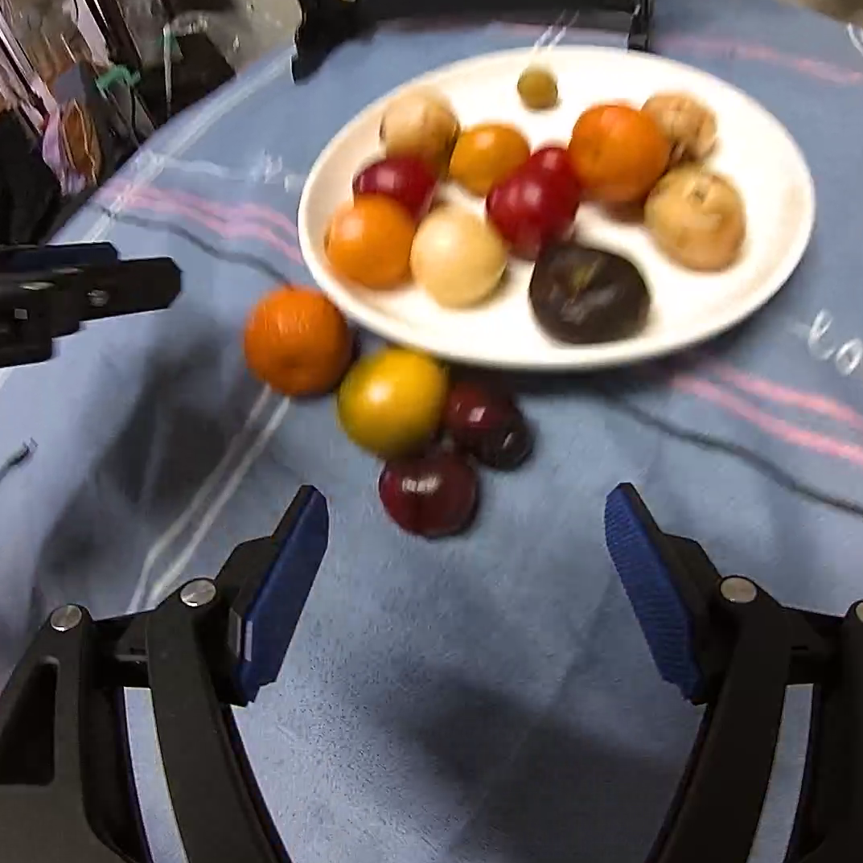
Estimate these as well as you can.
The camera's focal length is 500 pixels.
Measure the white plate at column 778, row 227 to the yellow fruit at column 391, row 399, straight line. about 17.6 centimeters
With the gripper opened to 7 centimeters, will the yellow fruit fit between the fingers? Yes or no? yes
